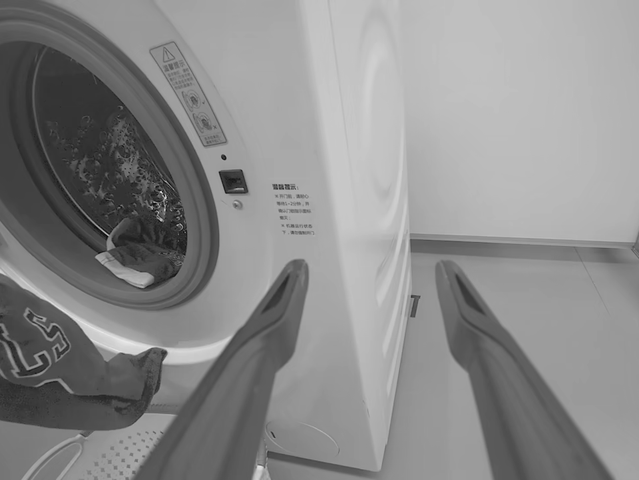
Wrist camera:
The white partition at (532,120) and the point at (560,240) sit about 33 centimetres from each other.
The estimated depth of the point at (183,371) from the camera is 45 centimetres.
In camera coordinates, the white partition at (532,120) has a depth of 72 centimetres.
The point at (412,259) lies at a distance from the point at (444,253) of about 11 centimetres.
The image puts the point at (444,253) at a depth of 100 centimetres.
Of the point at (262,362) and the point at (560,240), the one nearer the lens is the point at (262,362).
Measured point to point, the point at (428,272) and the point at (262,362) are 92 centimetres apart.
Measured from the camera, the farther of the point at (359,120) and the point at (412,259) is the point at (412,259).
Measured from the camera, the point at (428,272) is 93 centimetres away.
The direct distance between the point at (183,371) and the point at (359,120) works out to 39 centimetres.
